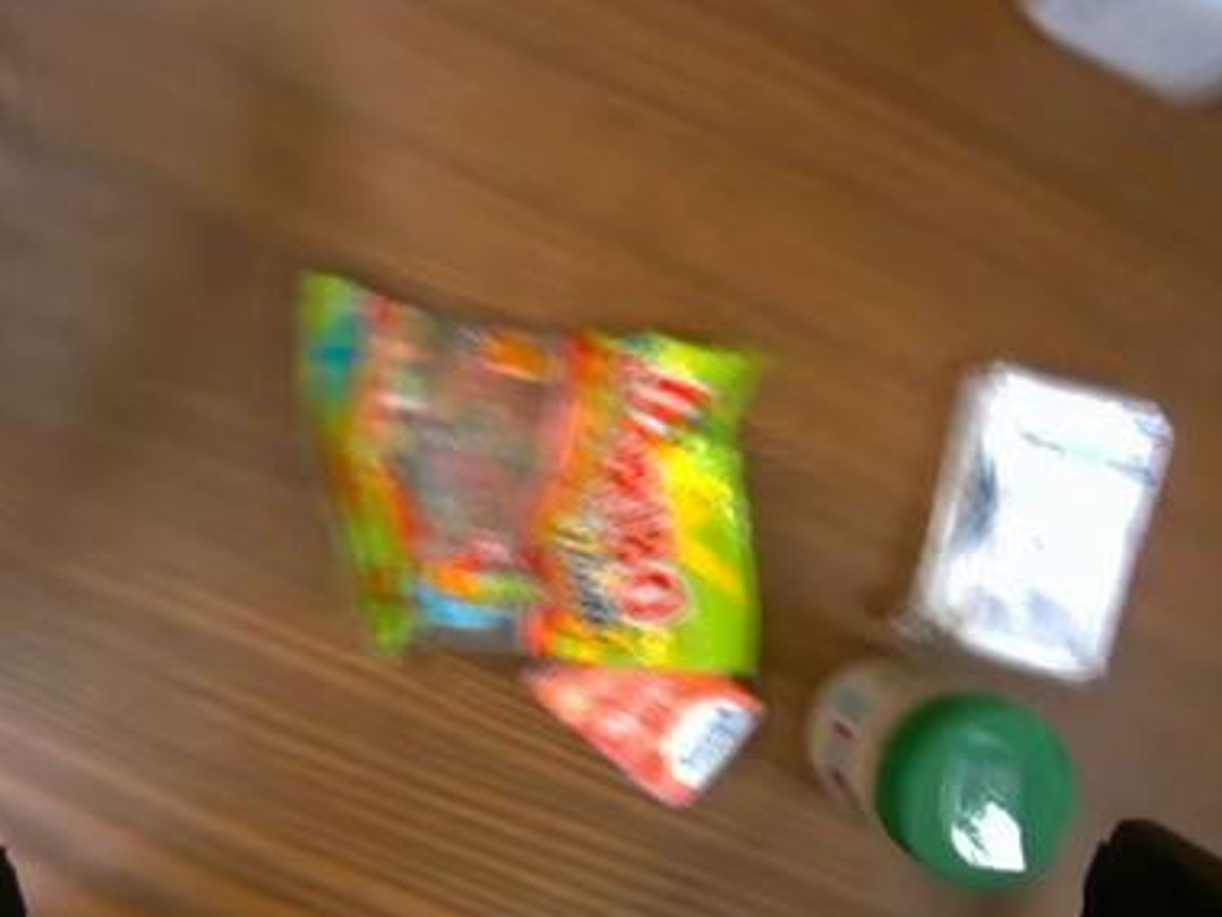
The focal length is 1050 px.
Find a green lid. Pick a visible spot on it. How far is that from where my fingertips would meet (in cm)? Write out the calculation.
Where the fingertips would meet: pixel (550, 888), depth ≈ 9.5 cm
Green lid: pixel (975, 770), depth ≈ 34.9 cm
Ahead = object depth - fingertip depth = 34.9 - 9.5 = 25.4 cm
Right of the fingertips ≈ 14.0 cm
Down from the fingertips ≈ 5.1 cm
Total distance = √(ahead² + right² + down²) = √(25.4² + 14.0² + 5.1²) = 29.4 cm
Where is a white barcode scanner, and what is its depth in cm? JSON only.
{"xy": [1188, 11], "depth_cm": 38.9}
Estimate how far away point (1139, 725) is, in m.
0.457
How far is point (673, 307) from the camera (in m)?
0.417
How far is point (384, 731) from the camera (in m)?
0.409
